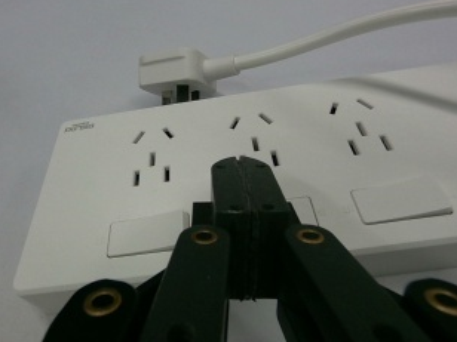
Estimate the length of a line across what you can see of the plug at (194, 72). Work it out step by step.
True size: about 4.8 cm
Edge pixels: (140, 81), (233, 67)
Size in pixels = sqrt((233 - 140)^2 + (81 - 67)^2) = 94 px
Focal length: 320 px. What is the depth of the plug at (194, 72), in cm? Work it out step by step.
Distance from the camera = focal length * true size / size in pixels = 320 * 4.8 / 94 = 16.3 cm
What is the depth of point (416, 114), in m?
0.13
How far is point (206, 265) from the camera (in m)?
0.06
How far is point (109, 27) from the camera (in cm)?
26.6
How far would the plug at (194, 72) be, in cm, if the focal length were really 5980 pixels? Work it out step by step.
Distance from the camera = focal length * true size / size in pixels = 5980 * 4.8 / 94 = 305.4 cm
